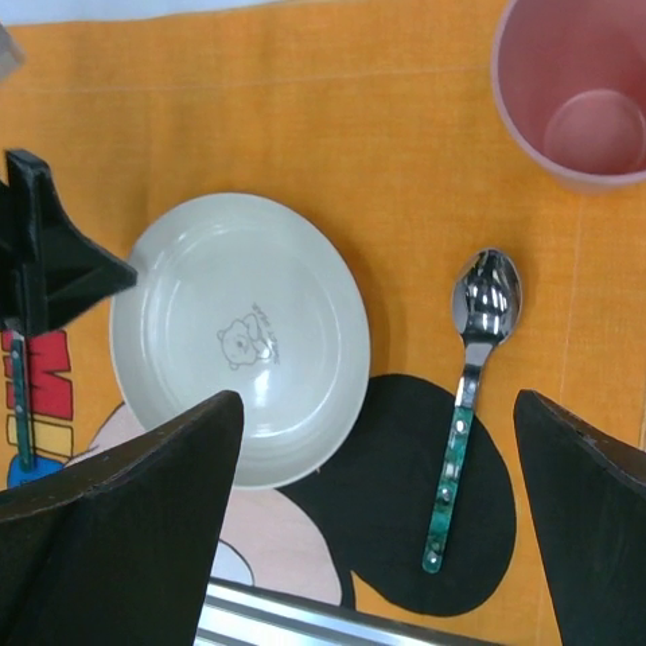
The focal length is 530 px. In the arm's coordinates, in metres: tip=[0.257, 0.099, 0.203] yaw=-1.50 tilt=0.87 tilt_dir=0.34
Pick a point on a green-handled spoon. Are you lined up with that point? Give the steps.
Green-handled spoon: pixel (470, 390)
Spot straight below the gripper: (468, 349)
Error right in the picture ≈ 0.000 m
Error up in the picture ≈ -0.027 m
Picture right, in the arm's axes = (cos(yaw), sin(yaw)) = (cos(-1.50), sin(-1.50)) = (0.071, -0.997)
Picture up, in the arm's axes = (-sin(yaw), cos(yaw)) = (0.997, 0.071)
Move = error right × picture right + error up × picture up = 0.000 × (0.071, -0.997) + (-0.027) × (0.997, 0.071) = (-0.027, -0.002) m
Goal = tip + move = (0.257, 0.099) + (-0.027, -0.002) = (0.230, 0.097) m
Distance to move = √((-0.027)² + (-0.002)²) = 0.027 m
Lined up (within 0.02 m)? 0.027 ≥ 0.02, so no
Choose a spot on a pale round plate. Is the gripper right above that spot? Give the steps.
Pale round plate: pixel (240, 338)
Spot straight below the gripper: (468, 349)
Error right in the picture ≈ -0.164 m
Error up in the picture ≈ 0.002 m
Picture right, in the arm's axes = (cos(yaw), sin(yaw)) = (cos(-1.50), sin(-1.50)) = (0.071, -0.997)
Picture up, in the arm's axes = (-sin(yaw), cos(yaw)) = (0.997, 0.071)
Move = error right × picture right + error up × picture up = -0.164 × (0.071, -0.997) + 0.002 × (0.997, 0.071) = (-0.010, 0.164) m
Goal = tip + move = (0.257, 0.099) + (-0.010, 0.164) = (0.247, 0.263) m
Distance to move = √((-0.010)² + 0.164²) = 0.164 m
Lined up (within 0.02 m)? 0.164 ≥ 0.02, so no
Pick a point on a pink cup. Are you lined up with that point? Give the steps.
Pink cup: pixel (629, 84)
Spot straight below the gripper: (468, 349)
Error right in the picture ≈ 0.084 m
Error up in the picture ≈ 0.144 m
Picture right, in the arm's axes = (cos(yaw), sin(yaw)) = (cos(-1.50), sin(-1.50)) = (0.071, -0.997)
Picture up, in the arm's axes = (-sin(yaw), cos(yaw)) = (0.997, 0.071)
Move = error right × picture right + error up × picture up = 0.084 × (0.071, -0.997) + 0.144 × (0.997, 0.071) = (0.150, -0.074) m
Goal = tip + move = (0.257, 0.099) + (0.150, -0.074) = (0.407, 0.025) m
Distance to move = √(0.150² + (-0.074)²) = 0.167 m
Lined up (within 0.02 m)? 0.167 ≥ 0.02, so no
